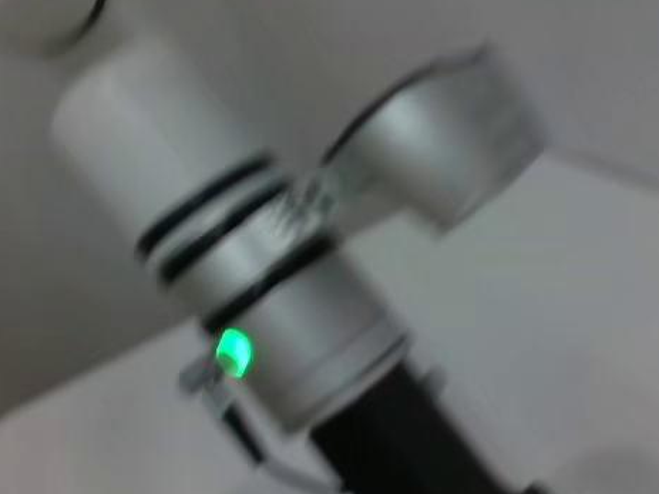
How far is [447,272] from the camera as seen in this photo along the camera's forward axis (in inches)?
28.41

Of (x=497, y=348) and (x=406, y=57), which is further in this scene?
(x=406, y=57)

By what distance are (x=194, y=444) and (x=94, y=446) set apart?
0.098 meters

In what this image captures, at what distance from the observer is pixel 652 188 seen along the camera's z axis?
713mm

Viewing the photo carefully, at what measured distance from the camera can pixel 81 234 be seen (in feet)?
4.537

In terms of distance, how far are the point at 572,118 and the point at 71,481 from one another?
1.659 ft

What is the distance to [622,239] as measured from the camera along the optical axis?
2.199 ft

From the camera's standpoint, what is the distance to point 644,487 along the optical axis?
47.1 cm

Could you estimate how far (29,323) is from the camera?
150.6 cm

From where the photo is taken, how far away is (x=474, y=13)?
2.500ft

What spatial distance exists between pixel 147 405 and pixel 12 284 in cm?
81.6

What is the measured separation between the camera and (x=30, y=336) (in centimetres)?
152.6

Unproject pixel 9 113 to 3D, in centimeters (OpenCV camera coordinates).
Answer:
(-45.7, -19.2, 124.4)

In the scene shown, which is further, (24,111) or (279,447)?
(24,111)

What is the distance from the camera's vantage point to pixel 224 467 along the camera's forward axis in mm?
625

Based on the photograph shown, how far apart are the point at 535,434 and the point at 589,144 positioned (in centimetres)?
31.3

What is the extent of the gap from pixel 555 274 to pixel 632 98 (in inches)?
5.88

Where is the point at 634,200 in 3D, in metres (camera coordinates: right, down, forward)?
(0.252, -0.039, 0.711)

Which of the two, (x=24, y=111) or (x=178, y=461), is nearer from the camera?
(x=178, y=461)

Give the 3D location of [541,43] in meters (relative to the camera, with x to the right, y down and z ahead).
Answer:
(0.177, -0.170, 0.714)

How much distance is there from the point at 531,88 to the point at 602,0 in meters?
0.148
